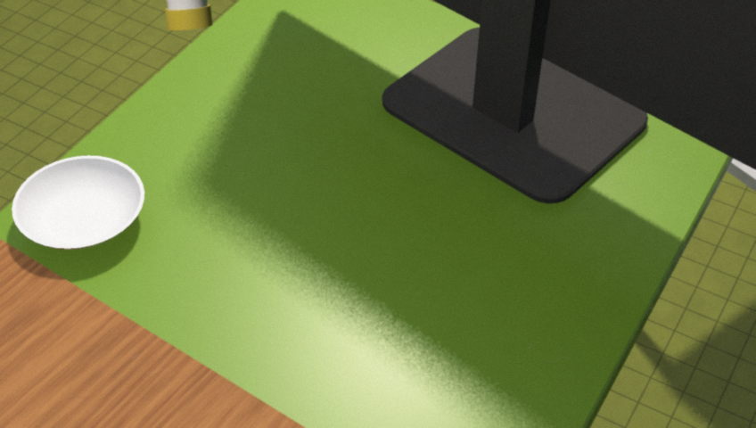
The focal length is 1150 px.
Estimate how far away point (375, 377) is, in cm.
90.1
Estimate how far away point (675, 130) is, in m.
1.105
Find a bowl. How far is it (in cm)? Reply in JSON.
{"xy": [78, 202], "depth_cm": 102.5}
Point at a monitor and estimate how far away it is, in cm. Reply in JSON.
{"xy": [568, 114], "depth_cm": 110.5}
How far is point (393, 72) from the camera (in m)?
1.162
